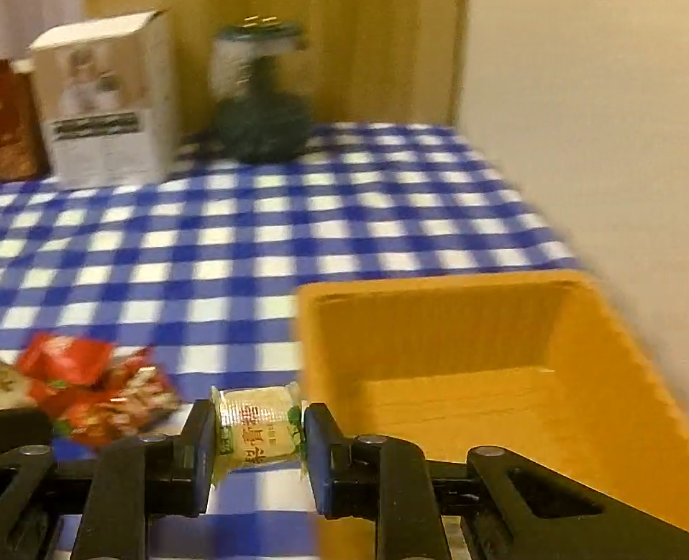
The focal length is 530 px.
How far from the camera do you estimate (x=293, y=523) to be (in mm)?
273

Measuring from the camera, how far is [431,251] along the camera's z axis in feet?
1.66

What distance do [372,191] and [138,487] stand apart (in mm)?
542

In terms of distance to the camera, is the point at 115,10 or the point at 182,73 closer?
the point at 115,10

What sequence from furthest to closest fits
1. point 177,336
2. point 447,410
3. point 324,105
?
point 324,105 > point 177,336 > point 447,410

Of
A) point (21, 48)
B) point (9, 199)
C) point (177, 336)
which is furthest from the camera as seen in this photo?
point (21, 48)

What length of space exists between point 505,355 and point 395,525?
32.4 centimetres

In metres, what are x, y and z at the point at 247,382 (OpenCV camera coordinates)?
(-0.066, 0.070, 0.359)

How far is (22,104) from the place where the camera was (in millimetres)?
539

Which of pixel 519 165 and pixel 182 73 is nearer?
pixel 519 165

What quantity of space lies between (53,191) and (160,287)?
26.9 cm

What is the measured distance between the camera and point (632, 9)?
1.213 ft

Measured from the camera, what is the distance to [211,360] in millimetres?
373

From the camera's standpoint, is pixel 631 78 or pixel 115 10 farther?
pixel 115 10

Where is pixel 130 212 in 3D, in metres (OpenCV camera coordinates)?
(-0.227, -0.073, 0.541)

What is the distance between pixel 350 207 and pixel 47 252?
31.6 cm

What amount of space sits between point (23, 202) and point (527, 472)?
636mm

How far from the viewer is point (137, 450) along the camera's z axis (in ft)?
0.28

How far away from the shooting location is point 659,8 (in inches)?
13.24

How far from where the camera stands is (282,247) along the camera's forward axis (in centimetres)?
49.8

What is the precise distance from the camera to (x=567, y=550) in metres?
0.06

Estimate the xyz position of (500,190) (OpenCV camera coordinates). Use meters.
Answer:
(0.186, -0.104, 0.613)

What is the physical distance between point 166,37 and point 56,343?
44.1 cm
